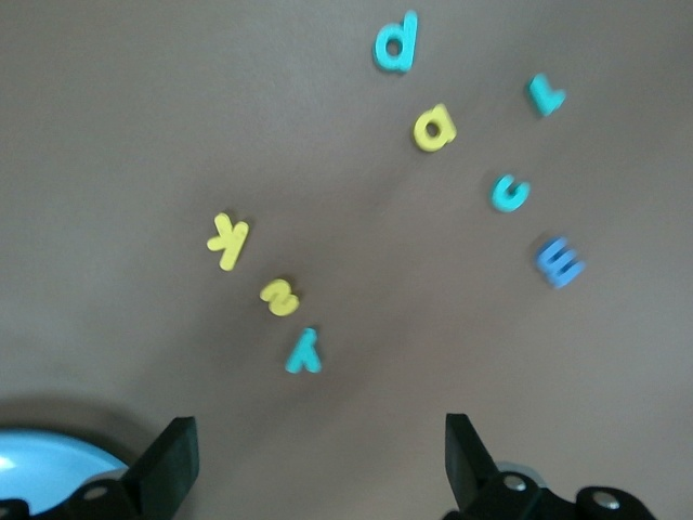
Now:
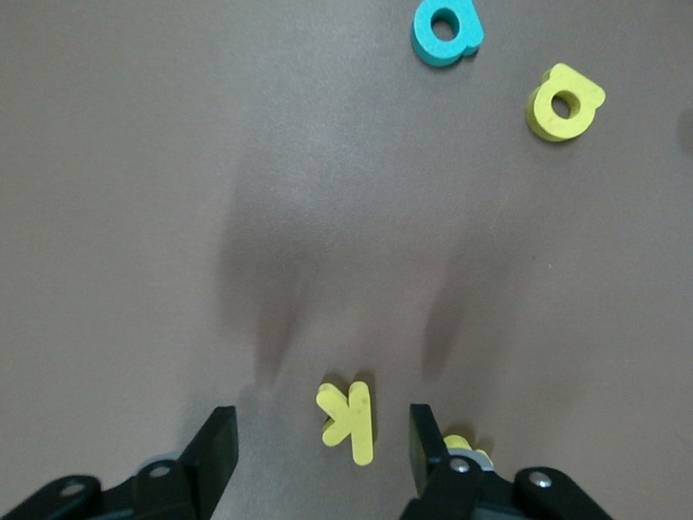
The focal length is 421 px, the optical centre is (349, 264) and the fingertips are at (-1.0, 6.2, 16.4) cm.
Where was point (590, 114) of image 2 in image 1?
[442, 142]
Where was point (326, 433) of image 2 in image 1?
[211, 241]
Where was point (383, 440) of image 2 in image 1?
[243, 264]
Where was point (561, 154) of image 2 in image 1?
[419, 157]
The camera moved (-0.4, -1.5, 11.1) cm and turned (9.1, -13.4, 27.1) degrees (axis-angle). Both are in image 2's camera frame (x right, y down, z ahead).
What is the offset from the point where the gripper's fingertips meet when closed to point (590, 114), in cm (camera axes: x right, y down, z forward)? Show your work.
In image 1: (442, 142)
Lens distortion: small
With the camera's turn undone = (442, 142) rotated by (-9.1, 13.4, -27.1) degrees = (489, 152)
Shift in x = 489 - 590 = -101 px
Pixels from centre = 489 - 349 = 140 px
Depth = (focal length * move right - pixels from centre * move ahead) / shift = (421 * (-0.4) - 140 * 11.1) / (-101) = (-168.4 - 1554) / (-101) = -1722.4 / (-101) = 17.1 cm
Right of the camera = (x - centre x) * depth / focal length = (590 - 349) * 17.1 / 421 = 9.8 cm
Down from the camera = (y - centre y) * depth / focal length = (114 - 264) * 17.1 / 421 = -6.1 cm
From the fingertips = (right, down, depth) - fingertips = (9.8, -6.1, 17.1) - (-1.0, 6.2, 16.4) = (10.8, -12.3, 0.7) cm
Would the fingertips close on that exact spot? no
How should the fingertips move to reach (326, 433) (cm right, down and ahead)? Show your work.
In image 1: (211, 241)
Lens distortion: small
With the camera's turn undone = (211, 241) rotated by (-9.1, 13.4, -27.1) degrees = (329, 346)
Shift in y = 346 - 433 = -87 px
Pixels from centre = 346 - 264 = 82 px
Depth = (focal length * move down - pixels from centre * move ahead) / shift = (421 * (-1.5) - 82 * 11.1) / (-87) = (-631.5 - 910.2) / (-87) = -1541.7 / (-87) = 17.7 cm
Right of the camera = (x - centre x) * depth / focal length = (326 - 349) * 17.7 / 421 = -1.0 cm
Down from the camera = (y - centre y) * depth / focal length = (433 - 264) * 17.7 / 421 = 7.1 cm
From the fingertips = (right, down, depth) - fingertips = (-1.0, 7.1, 17.7) - (-1.0, 6.2, 16.4) = (0.0, 0.9, 1.3) cm
Would the fingertips close on that exact spot? maybe
